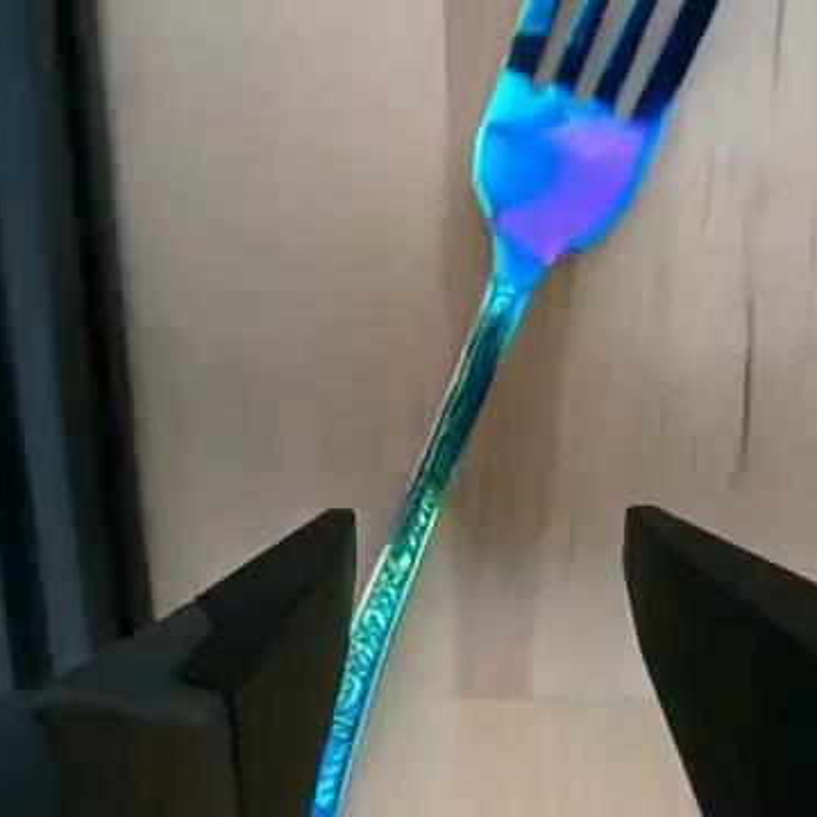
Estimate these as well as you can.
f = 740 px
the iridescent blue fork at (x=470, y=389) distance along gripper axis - 0.9 centimetres
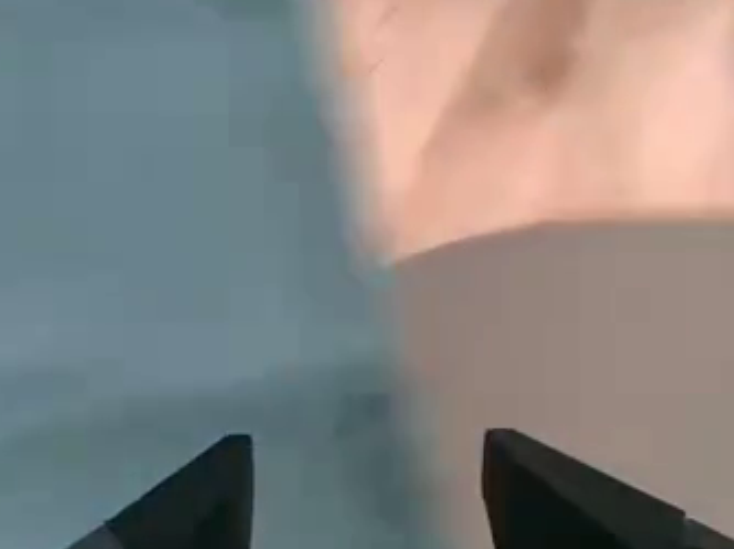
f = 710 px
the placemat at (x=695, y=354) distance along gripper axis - 10.0 centimetres
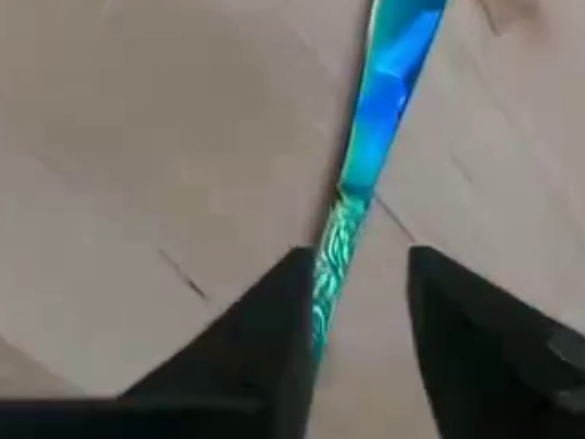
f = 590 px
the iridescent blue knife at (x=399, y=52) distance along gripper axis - 5.3 centimetres
